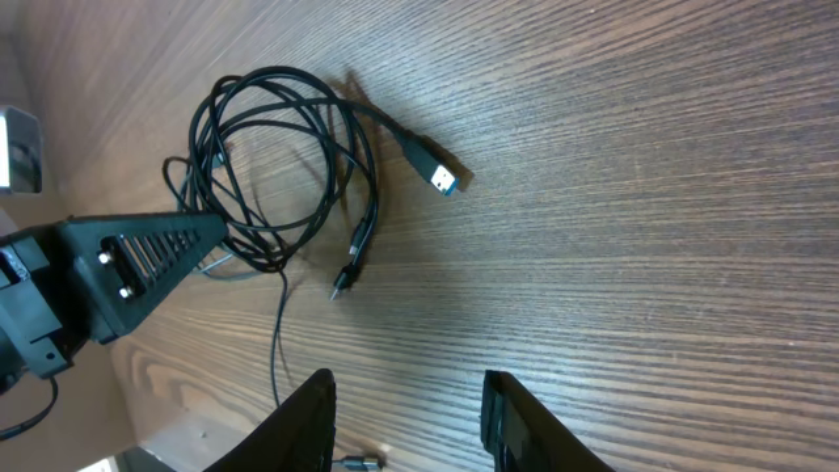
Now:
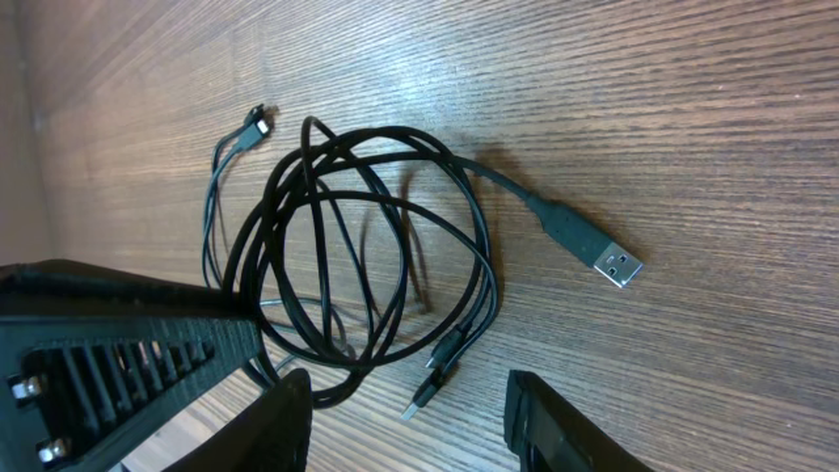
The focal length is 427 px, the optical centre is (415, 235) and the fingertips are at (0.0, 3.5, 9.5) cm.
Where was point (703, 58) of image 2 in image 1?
[511, 25]
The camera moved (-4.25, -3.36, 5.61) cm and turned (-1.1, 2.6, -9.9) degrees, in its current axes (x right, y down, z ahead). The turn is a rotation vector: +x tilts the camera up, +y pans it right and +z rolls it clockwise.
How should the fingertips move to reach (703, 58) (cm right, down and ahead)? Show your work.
Same point in image 1: (511, 25)
Lens distortion: small
Without the rotation = (511, 25) rotated by (1.1, -2.6, 9.9) degrees = (527, 35)
Parallax in x = 527 - 703 = -176 px
Pixels from centre = 527 - 415 = 112 px
Depth = (focal length × move right - pixels from centre × move ahead) / parallax = (427 × (-4.25) - 112 × 5.61) / (-176) = (-1814.75 - 628.32) / (-176) = -2443.07 / (-176) = 13.9 cm
Right of the camera = (x - centre x) × depth / focal length = (703 - 415) × 13.9 / 427 = 9.4 cm
Down from the camera = (y - centre y) × depth / focal length = (58 - 235) × 13.9 / 427 = -5.8 cm
From the fingertips = (right, down, depth) - fingertips = (9.4, -5.8, 13.9) - (0.0, 3.5, 9.5) = (9.4, -9.3, 4.4) cm
Would closing now pinch that exact spot? no
